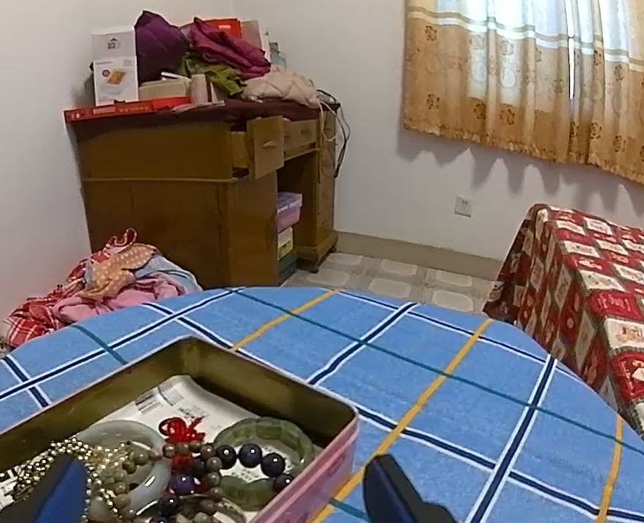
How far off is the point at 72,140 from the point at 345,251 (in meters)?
1.515

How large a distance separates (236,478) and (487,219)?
2.142 m

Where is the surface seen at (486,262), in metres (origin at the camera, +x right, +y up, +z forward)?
(0.856, 0.023, 2.200)

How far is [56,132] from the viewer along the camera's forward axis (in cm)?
118.1

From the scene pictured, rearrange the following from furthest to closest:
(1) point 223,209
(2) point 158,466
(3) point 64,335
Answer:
(1) point 223,209 > (3) point 64,335 > (2) point 158,466

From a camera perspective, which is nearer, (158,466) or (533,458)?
(158,466)

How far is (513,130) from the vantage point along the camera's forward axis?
1879 mm

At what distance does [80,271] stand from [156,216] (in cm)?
28.7

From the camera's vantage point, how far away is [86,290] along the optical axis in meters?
1.092

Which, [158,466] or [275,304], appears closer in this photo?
[158,466]

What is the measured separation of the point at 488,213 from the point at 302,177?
943 millimetres

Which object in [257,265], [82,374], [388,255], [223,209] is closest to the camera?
[82,374]

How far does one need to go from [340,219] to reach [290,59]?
0.877 meters

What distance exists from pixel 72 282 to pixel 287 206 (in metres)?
0.856

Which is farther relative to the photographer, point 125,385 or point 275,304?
point 275,304

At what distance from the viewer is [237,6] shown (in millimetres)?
2067

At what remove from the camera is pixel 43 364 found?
309 millimetres

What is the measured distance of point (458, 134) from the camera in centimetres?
197.8

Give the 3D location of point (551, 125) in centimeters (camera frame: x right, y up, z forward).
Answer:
(108.8, 66.1, 180.8)

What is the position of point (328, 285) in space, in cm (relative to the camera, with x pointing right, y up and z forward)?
(2.9, -10.5, 200.5)

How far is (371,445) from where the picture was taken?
0.271m

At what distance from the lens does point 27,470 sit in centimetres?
20.0

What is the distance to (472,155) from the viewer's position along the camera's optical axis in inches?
80.81
